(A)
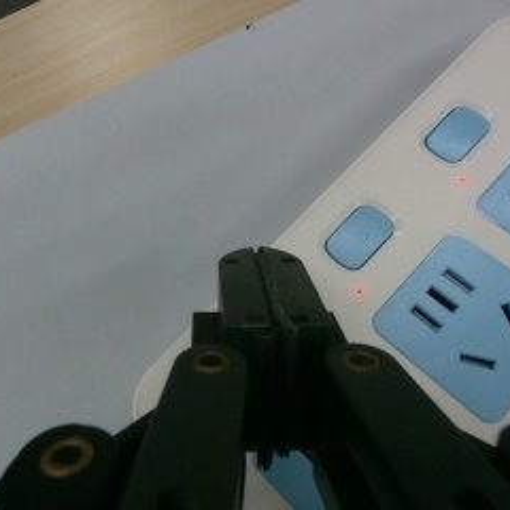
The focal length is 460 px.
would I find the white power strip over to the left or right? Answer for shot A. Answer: right
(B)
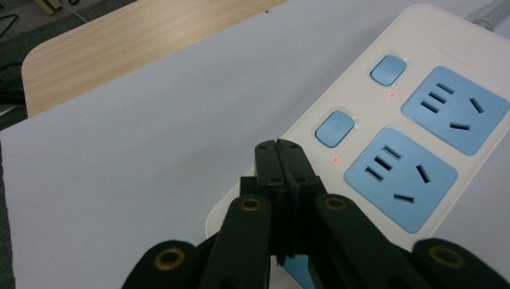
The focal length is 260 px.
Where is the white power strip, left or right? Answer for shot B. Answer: right
